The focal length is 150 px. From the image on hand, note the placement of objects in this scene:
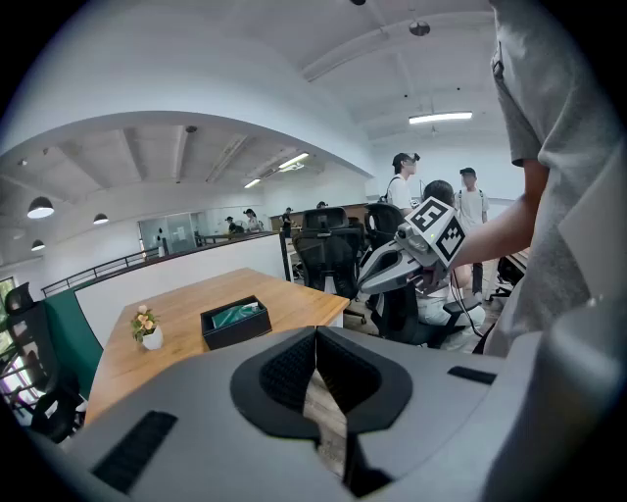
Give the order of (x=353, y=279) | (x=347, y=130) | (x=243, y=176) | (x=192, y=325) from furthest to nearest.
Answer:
(x=243, y=176) → (x=347, y=130) → (x=353, y=279) → (x=192, y=325)

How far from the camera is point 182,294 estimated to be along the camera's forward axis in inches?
29.40

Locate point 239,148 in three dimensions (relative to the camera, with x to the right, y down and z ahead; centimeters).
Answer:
(-208.0, -291.1, 343.2)

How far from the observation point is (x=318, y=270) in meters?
1.23

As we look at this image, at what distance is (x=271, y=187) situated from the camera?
5553 millimetres

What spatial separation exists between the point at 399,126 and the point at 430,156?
3.405 ft

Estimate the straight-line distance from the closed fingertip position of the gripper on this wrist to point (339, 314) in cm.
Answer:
49.2

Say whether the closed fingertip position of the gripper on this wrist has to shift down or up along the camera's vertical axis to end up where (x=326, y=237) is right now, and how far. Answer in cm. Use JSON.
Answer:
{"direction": "up", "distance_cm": 15.0}

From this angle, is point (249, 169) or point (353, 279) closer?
point (353, 279)

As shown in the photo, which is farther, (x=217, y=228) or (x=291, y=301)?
(x=217, y=228)

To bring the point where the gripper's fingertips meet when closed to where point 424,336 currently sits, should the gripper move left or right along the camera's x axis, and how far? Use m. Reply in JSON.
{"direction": "right", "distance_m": 0.643}

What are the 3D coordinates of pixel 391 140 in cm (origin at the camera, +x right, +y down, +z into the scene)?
(206.1, -293.3, 310.6)

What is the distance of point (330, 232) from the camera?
3.288ft

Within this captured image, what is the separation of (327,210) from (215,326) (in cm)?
87.8

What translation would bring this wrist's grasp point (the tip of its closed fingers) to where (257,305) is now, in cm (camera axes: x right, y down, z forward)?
(-19.9, 13.1, 36.1)

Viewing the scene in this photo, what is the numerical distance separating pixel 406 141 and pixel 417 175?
957 millimetres

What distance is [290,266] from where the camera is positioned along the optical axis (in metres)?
1.81

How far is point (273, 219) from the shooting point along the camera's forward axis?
5.54 meters

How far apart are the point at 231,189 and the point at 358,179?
477.1 cm

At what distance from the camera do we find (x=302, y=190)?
4983 millimetres

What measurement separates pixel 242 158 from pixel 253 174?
907 millimetres

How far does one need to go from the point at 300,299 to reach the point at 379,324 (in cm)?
57.1

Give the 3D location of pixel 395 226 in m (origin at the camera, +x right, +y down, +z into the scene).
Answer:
(0.401, -0.120, 0.666)

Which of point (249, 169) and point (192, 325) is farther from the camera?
point (249, 169)

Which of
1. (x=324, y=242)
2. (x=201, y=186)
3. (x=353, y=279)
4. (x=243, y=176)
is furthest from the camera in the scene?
(x=243, y=176)

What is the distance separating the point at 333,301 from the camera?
613 mm

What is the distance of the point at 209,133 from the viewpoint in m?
2.55
